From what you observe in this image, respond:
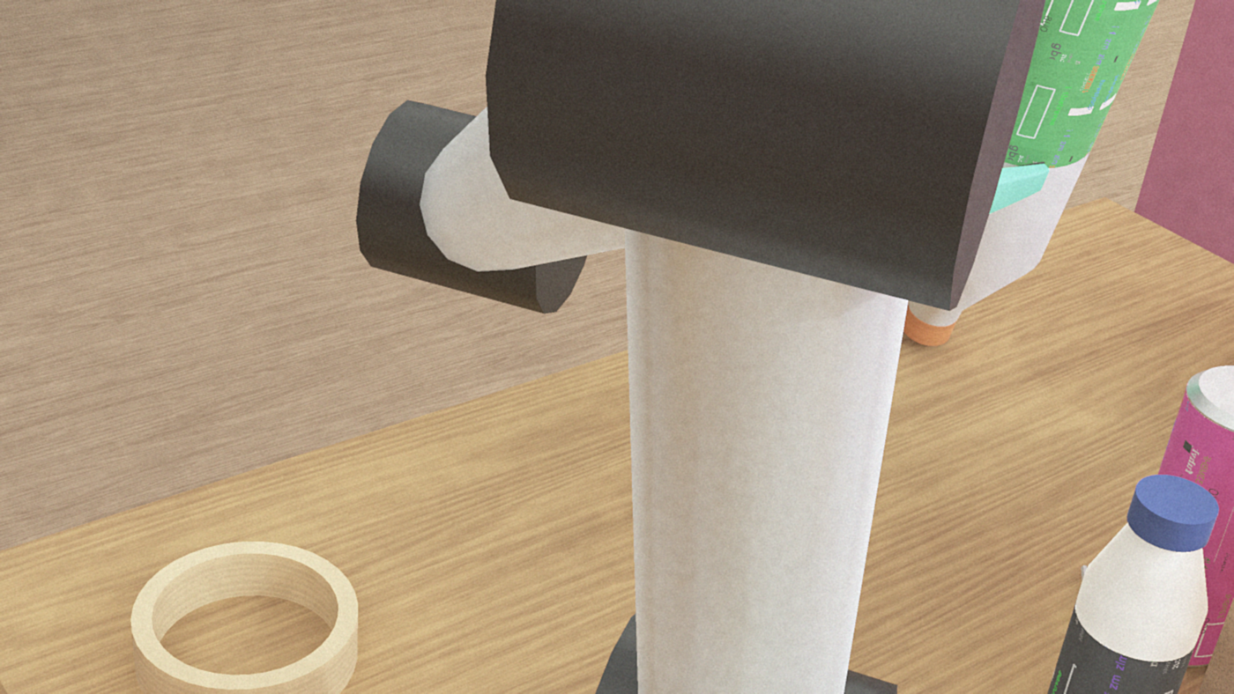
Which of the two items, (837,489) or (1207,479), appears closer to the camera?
(837,489)

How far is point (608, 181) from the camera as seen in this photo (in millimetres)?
293

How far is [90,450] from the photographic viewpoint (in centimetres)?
189.7

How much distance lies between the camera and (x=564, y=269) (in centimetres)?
74.3

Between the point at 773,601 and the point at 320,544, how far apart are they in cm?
40.9

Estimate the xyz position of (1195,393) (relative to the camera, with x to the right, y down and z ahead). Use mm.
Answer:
(245, 20, 701)

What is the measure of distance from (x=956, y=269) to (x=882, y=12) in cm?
4.7

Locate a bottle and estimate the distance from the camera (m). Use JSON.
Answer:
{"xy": [1141, 596], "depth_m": 0.612}

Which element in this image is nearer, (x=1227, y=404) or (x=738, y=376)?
(x=738, y=376)

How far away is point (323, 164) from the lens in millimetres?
2569

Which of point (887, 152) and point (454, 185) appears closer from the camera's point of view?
point (887, 152)

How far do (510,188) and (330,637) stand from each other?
0.412 meters

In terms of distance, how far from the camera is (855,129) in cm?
26.9

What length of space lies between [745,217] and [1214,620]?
0.527 m

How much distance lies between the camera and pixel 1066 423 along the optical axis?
3.010 feet

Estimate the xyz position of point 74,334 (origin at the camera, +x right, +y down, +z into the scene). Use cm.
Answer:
(-68.6, -1.6, 209.9)

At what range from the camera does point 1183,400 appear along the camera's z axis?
710mm

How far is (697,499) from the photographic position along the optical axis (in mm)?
373
